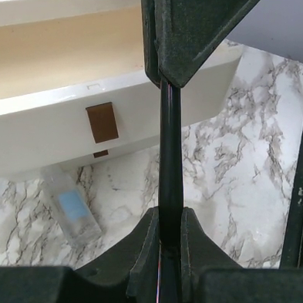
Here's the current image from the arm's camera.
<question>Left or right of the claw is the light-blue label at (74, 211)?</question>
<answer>Looks like left.</answer>
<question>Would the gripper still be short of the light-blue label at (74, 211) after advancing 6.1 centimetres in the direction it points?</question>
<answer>Yes</answer>
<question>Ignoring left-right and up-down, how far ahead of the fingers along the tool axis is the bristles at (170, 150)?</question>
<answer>That'd be 1.5 centimetres.</answer>
